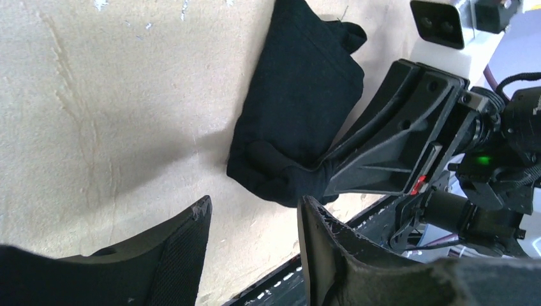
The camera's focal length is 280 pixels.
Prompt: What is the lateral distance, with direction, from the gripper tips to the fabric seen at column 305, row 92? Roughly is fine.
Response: Approximately 3 cm to the right.

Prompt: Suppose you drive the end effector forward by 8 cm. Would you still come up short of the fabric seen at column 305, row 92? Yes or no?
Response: Yes.

